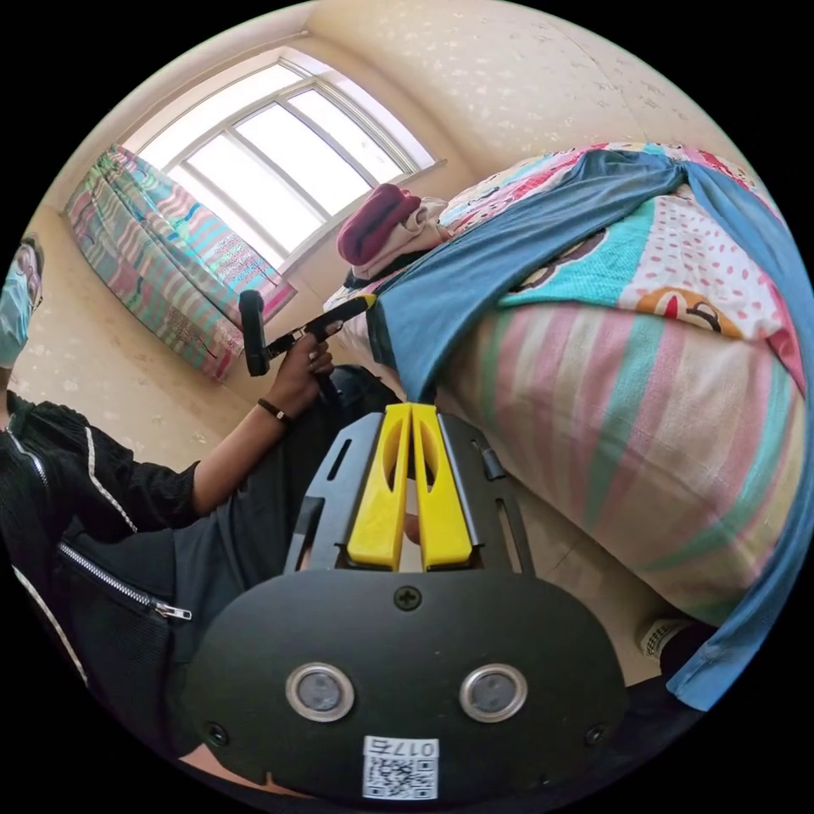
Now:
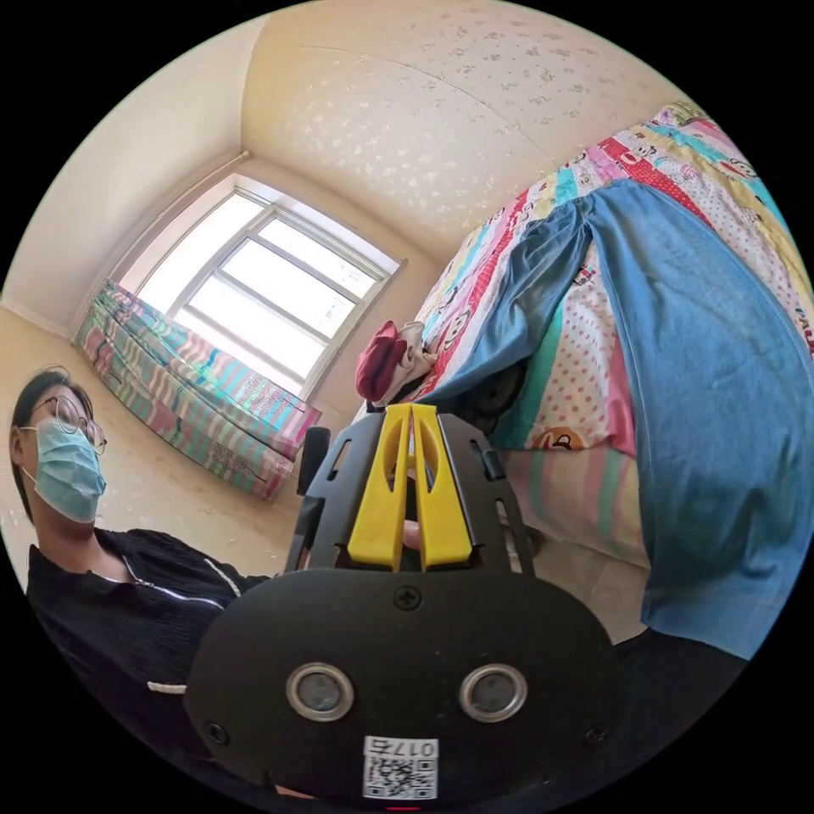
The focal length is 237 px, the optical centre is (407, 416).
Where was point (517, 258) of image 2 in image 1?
[592, 162]
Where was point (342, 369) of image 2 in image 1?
[335, 249]
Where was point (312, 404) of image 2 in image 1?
[288, 279]
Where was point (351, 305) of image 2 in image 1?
[367, 188]
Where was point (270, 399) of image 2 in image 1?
[241, 264]
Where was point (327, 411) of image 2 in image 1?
[303, 291]
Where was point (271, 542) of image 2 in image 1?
[205, 425]
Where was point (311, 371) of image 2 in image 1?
[299, 246]
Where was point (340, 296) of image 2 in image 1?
[358, 175]
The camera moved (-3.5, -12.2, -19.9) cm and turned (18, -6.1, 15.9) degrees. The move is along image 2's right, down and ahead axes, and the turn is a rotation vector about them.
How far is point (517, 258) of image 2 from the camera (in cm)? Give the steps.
In image 1: (592, 162)
Lens distortion: too large to triangulate
Depth ≈ 59.3 cm
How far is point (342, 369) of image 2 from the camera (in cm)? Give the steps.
In image 1: (335, 249)
Lens distortion: too large to triangulate
Depth ≈ 181.9 cm
